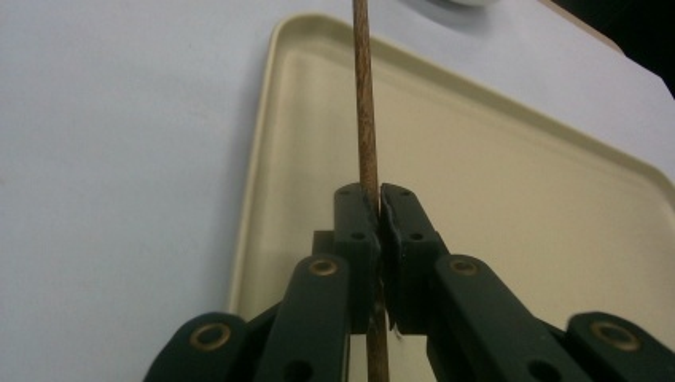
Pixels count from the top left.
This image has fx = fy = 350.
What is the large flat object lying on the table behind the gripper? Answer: It is a cream-coloured tray with a raised rim.
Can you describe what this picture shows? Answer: A black gripper is holding a thin brown wooden stick above a cream tray on a white surface.
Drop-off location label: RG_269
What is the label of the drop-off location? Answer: The drop-off location label is RG_269.
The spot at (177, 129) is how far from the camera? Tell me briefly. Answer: Close to 13.6 cm.
